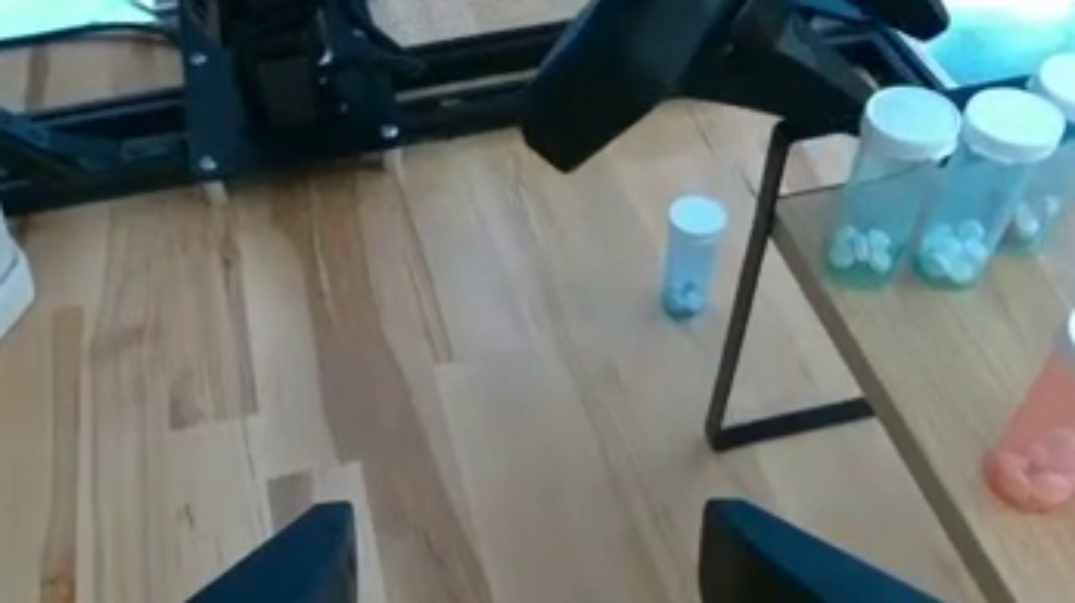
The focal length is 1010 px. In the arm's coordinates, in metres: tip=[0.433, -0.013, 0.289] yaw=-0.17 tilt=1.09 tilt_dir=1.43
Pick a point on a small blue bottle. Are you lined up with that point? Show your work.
Small blue bottle: pixel (691, 253)
Going straight down, the gripper lands: below the picture
Gap right in the picture ≈ 0.092 m
Gap up in the picture ≈ 0.305 m
Picture right, in the arm's axes = (cos(yaw), sin(yaw)) = (cos(-0.17), sin(-0.17)) = (0.986, -0.169)
Picture up, in the arm's axes = (-sin(yaw), cos(yaw)) = (0.169, 0.986)
Move = gap right × picture right + gap up × picture up = 0.092 × (0.986, -0.169) + 0.305 × (0.169, 0.986) = (0.142, 0.285) m
Target = tip + move = (0.433, -0.013) + (0.142, 0.285) = (0.575, 0.272) m
Distance to move = √(0.142² + 0.285²) = 0.318 m
Lined up (within 0.02 m)? 0.318 ≥ 0.02, so no
